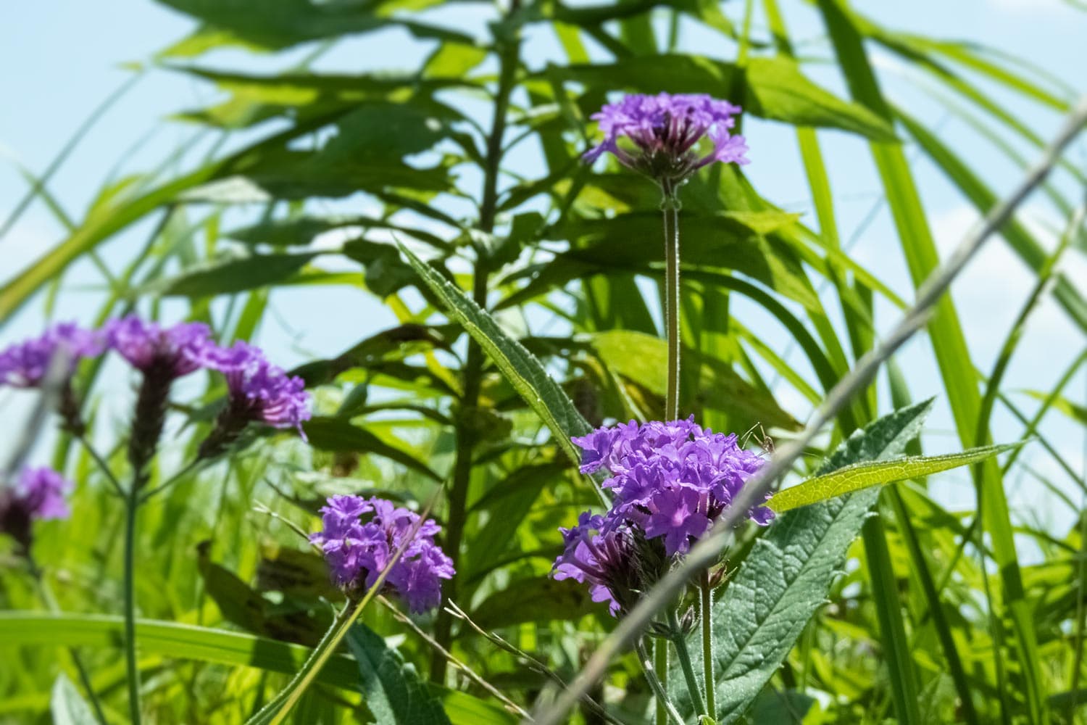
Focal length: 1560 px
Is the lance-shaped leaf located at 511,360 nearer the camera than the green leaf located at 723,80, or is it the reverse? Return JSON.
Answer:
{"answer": "lance-shaped leaf"}
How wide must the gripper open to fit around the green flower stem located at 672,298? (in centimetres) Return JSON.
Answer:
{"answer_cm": 0.3}
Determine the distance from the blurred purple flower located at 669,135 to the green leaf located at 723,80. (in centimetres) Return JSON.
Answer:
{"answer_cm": 16.8}
